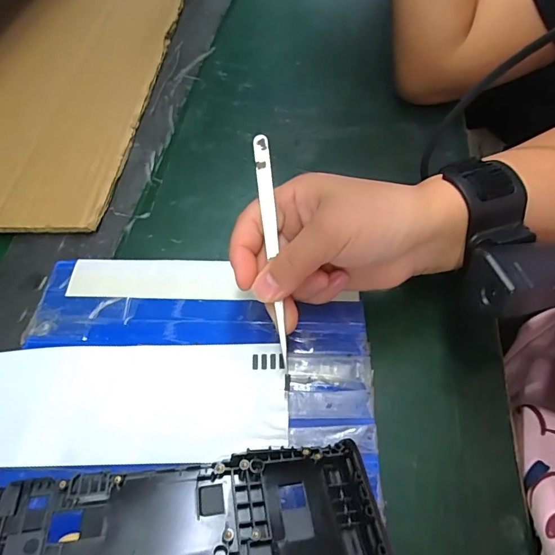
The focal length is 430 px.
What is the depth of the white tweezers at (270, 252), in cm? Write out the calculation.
Edges: (259, 133), (287, 374)
True size across the line of sight ≈ 13.5 cm
Apparent size = √((287 − 259)² + (374 − 133)²) = 243 px
Depth = focal length × true size ÷ apparent size = 430 × 13.5 ÷ 243 = 23.9 cm
